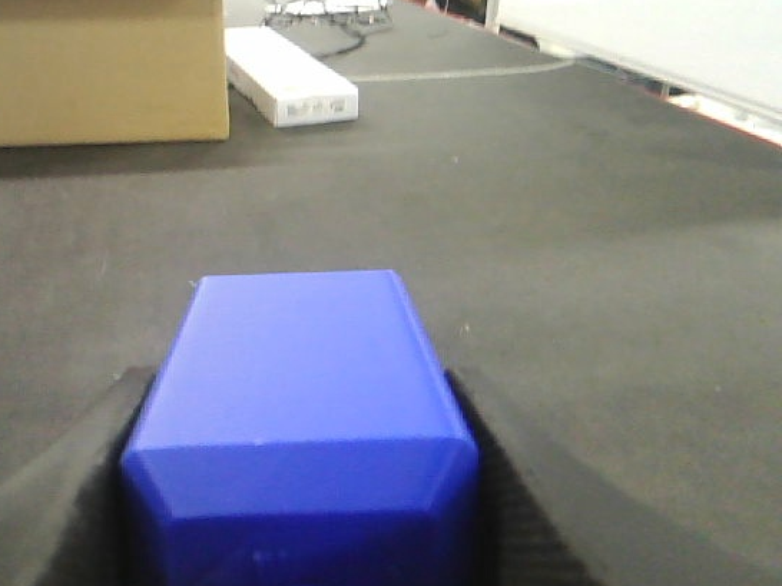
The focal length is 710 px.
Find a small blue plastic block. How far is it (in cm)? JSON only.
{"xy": [300, 456], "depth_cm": 8.7}
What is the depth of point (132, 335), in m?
0.57
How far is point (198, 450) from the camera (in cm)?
8.9
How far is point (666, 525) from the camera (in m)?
0.08
